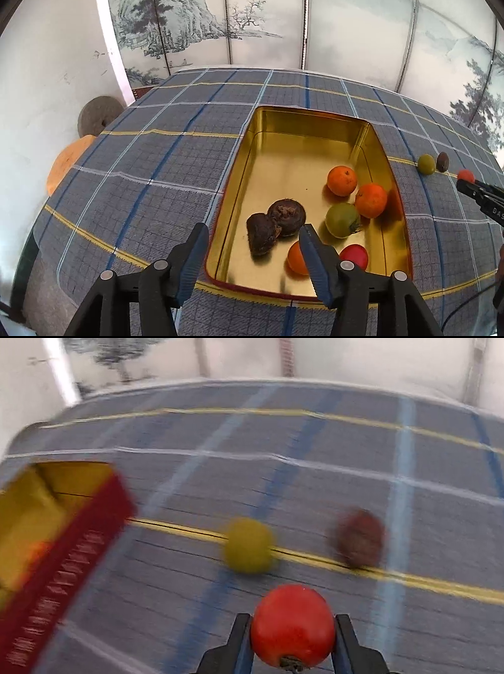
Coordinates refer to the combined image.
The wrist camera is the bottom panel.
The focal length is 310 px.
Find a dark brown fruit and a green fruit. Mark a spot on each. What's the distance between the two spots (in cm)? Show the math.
Dark brown fruit: pixel (362, 539), depth: about 18.3 cm
Green fruit: pixel (249, 546), depth: about 18.0 cm
Difference in the image plane: about 6.7 cm
Depth difference = 18.3 - 18.0 = 0.3 cm
Straight-line distance = sqrt(difference in the image plane^2 + depth difference^2) = sqrt(6.7^2 + 0.3^2) = 6.7 cm
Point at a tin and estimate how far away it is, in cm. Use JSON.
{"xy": [57, 585], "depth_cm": 17.3}
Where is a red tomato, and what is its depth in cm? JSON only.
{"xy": [292, 624], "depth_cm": 10.0}
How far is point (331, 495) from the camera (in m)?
0.248
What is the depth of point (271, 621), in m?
0.102
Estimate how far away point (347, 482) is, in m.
0.258
